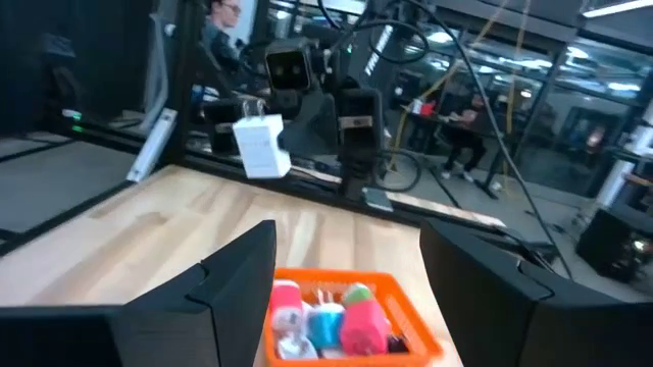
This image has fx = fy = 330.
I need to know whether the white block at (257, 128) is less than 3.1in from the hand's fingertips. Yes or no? No
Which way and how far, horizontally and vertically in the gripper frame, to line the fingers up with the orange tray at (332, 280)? 0.3cm to the left and 17.1cm down
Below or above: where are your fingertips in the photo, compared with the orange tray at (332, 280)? Above
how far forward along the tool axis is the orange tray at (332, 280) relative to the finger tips 20.1cm
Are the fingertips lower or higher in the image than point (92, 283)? Higher
